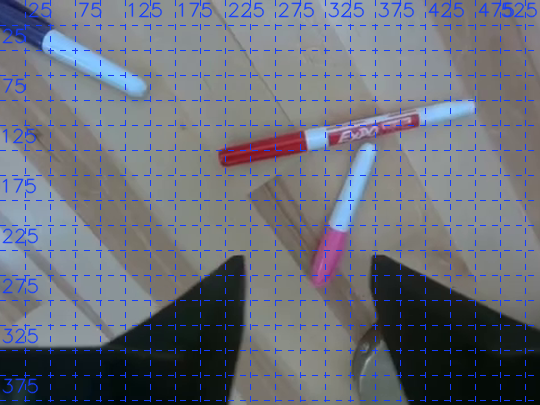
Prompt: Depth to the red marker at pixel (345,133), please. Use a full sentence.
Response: The red marker at pixel (345,133) is at a depth of 19.1 cm.

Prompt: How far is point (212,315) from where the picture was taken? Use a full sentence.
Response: Point (212,315) has a depth from the camera of 6.9 cm.

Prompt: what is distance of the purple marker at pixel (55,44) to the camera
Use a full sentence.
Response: Seen from the camera, the purple marker at pixel (55,44) lies at a depth of 17.9 cm.

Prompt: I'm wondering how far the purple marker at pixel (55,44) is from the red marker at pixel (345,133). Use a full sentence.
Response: The distance of the red marker at pixel (345,133) from the purple marker at pixel (55,44) is about 15.1 cm.

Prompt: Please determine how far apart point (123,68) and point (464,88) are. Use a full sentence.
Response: The distance from point (123,68) to point (464,88) is 17.9 cm.

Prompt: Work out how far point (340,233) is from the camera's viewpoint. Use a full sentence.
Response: From the lens, point (340,233) is about 20.8 cm away.

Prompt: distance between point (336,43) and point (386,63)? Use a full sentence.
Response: The 3D distance between point (336,43) and point (386,63) comes to 2.8 cm.

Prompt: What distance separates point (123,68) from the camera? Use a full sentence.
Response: From the viewpoint of this photo, point (123,68) is 19.0 cm away.

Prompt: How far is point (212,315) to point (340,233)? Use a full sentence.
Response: Measured in 3D, the distance from point (212,315) to point (340,233) is 14.8 cm.

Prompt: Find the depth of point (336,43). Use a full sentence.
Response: The depth at point (336,43) is 18.5 cm.

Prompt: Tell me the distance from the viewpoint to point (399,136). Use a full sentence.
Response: The camera's distance to point (399,136) comes out to 19.8 cm.

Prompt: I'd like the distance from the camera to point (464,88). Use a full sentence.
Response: Measured from the camera, point (464,88) is 19.1 cm away.

